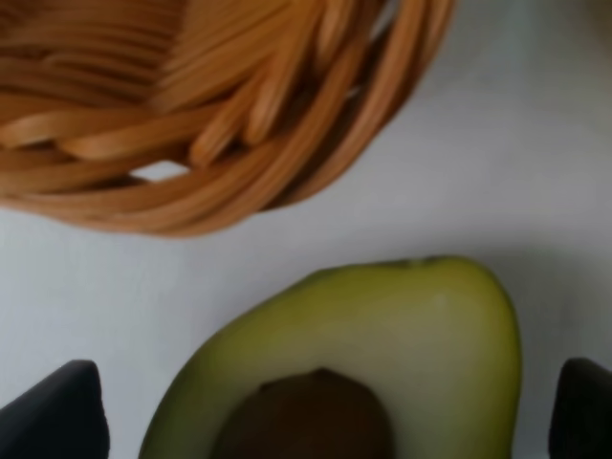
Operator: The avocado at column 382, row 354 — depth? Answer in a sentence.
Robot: The distance between the lens and the avocado at column 382, row 354 is 11.6 centimeters.
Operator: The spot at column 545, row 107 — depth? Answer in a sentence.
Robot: The distance between the lens and the spot at column 545, row 107 is 13.0 centimeters.
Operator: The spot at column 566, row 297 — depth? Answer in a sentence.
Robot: The distance between the lens and the spot at column 566, row 297 is 13.9 centimeters.
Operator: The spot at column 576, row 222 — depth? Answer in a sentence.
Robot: The distance between the lens and the spot at column 576, row 222 is 13.5 centimeters.
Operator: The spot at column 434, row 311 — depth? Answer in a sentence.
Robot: The distance between the lens and the spot at column 434, row 311 is 11.5 centimeters.
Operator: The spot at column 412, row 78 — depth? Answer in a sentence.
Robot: The distance between the lens and the spot at column 412, row 78 is 6.5 centimeters.
